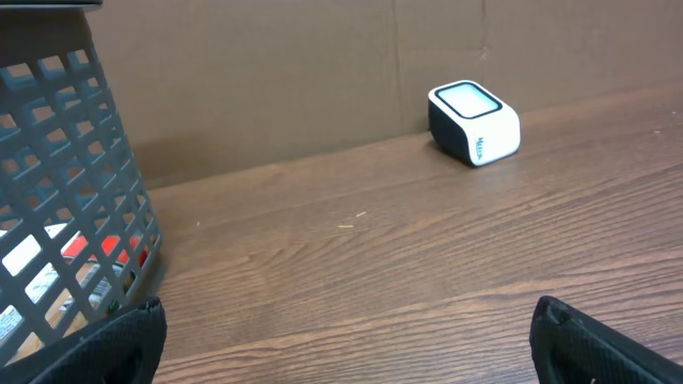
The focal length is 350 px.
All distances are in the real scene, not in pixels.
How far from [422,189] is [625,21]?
19.01 inches

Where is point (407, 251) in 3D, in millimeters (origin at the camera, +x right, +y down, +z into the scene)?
(68, 61, 368)

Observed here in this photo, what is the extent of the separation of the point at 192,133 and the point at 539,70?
62.3 cm

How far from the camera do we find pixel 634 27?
58.7 centimetres

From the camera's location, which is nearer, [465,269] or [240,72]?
[465,269]

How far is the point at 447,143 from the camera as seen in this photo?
525 mm

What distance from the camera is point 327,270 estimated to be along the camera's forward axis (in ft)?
1.19

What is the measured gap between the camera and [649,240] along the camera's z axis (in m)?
0.32

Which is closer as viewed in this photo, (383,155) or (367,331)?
(367,331)

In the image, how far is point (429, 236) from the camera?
0.38 m

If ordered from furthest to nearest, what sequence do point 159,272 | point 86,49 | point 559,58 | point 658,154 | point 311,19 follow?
point 559,58 > point 311,19 > point 658,154 > point 159,272 > point 86,49

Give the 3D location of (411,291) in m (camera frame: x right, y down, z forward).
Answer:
(0.063, 0.091, 0.319)

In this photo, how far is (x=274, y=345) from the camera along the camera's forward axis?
295 millimetres

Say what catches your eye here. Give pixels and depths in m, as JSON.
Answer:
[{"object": "scanner", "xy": [476, 122], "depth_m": 0.471}]

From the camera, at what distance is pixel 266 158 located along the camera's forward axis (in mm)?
641

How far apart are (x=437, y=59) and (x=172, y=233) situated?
1.631 feet

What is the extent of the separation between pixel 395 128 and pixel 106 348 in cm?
60.3

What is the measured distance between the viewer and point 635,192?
0.38m
